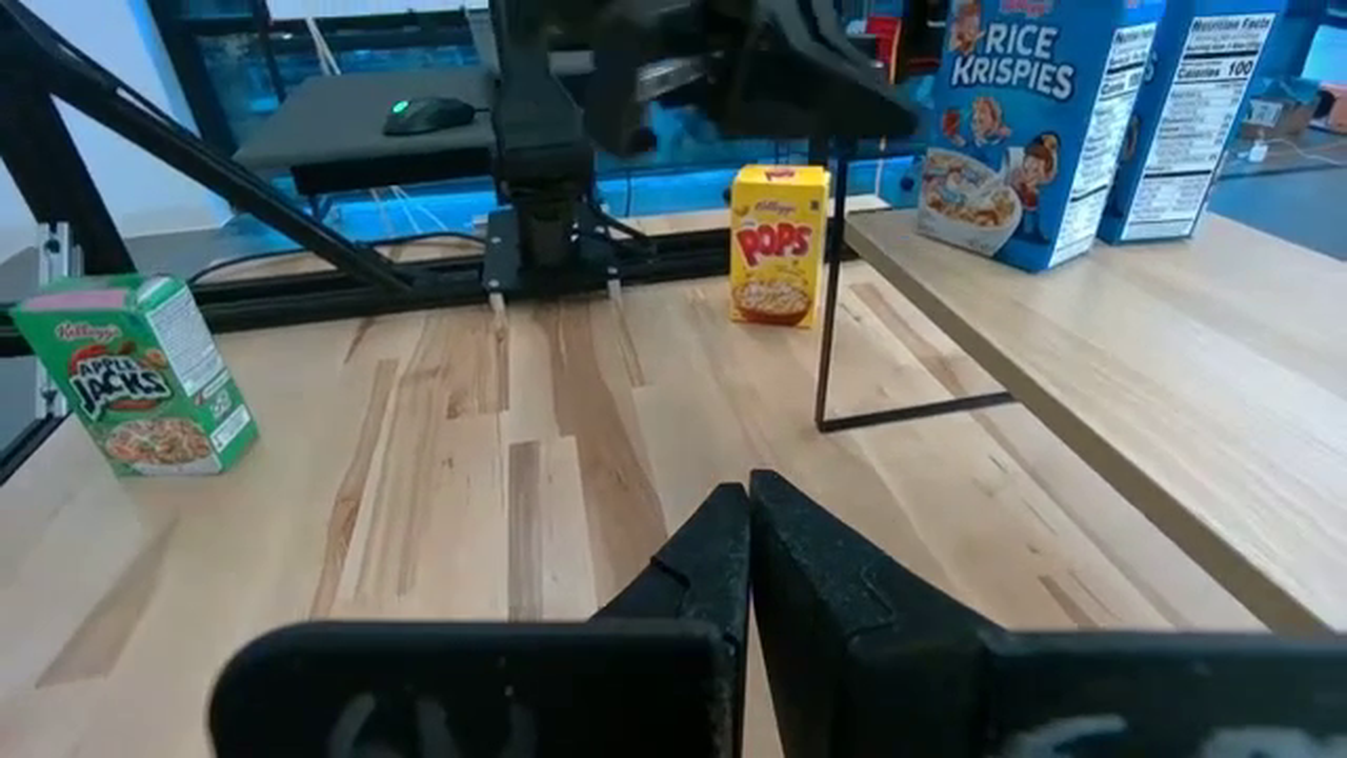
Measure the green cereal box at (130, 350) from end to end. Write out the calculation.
Actual size ≈ 13.2 cm
Edge pixels: (84, 279), (210, 473)
Size in pixels = √((210 - 84)² + (473 - 279)²) = 231 px
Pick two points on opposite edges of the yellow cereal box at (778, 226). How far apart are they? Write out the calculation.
Actual size ≈ 12.7 cm
Edge pixels: (774, 322), (781, 167)
Size in pixels = √((781 - 774)² + (322 - 167)²) = 155 px
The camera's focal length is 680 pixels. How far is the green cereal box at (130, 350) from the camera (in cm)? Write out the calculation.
Depth = focal length × actual size / size in pixels = 680 × 13.2 / 231 = 38.9 cm
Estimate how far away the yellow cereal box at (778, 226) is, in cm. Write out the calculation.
Depth = focal length × actual size / size in pixels = 680 × 12.7 / 155 = 55.7 cm
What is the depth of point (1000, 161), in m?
0.31
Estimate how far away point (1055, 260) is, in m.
0.31
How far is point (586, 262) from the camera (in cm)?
63.9
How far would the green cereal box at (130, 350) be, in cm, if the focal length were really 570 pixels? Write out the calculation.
Depth = focal length × actual size / size in pixels = 570 × 13.2 / 231 = 32.6 cm
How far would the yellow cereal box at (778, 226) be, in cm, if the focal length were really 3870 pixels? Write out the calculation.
Depth = focal length × actual size / size in pixels = 3870 × 12.7 / 155 = 317.1 cm
